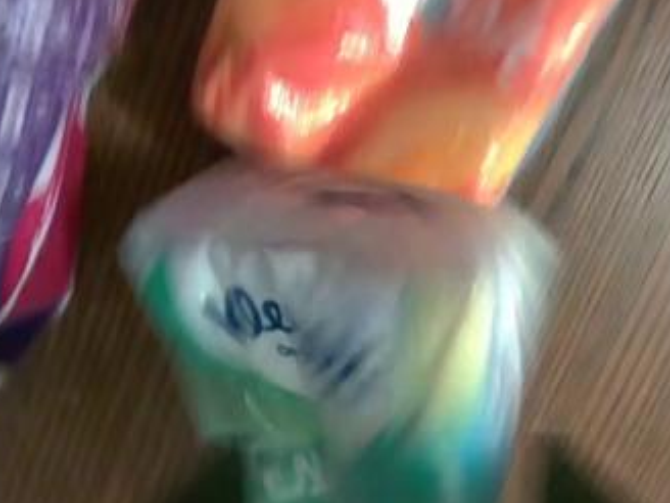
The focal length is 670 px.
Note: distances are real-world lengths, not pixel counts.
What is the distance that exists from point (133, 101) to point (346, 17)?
0.05m

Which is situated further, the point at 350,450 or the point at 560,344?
the point at 560,344

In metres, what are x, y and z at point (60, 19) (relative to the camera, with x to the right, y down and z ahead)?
(-0.030, -0.026, 0.075)

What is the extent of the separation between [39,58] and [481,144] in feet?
0.20

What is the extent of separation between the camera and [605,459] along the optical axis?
138 mm

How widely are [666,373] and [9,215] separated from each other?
0.12 meters

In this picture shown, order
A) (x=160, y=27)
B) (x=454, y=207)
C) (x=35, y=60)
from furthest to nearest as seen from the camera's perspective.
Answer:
(x=160, y=27)
(x=454, y=207)
(x=35, y=60)

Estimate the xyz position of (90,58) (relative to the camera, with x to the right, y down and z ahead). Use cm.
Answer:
(-3.0, -2.4, 8.4)

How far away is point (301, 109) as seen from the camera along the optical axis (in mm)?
100

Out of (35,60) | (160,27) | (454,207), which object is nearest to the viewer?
(35,60)

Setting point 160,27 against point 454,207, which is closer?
point 454,207

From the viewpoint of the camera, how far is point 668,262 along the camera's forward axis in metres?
0.13

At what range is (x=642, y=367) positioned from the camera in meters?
0.13

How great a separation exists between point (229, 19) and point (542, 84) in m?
0.05

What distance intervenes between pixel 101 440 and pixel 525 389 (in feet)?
0.28

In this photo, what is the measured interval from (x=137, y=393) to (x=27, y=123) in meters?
0.07

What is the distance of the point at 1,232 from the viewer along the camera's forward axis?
0.264 ft

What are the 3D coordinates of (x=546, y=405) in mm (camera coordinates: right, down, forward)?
(44, 32, 136)

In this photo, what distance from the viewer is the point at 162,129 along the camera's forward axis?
0.404 feet

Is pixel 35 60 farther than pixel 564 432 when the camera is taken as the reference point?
No

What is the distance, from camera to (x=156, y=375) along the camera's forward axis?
0.441 feet

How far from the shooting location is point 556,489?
0.08 m

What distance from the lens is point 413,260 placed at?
3.25 inches
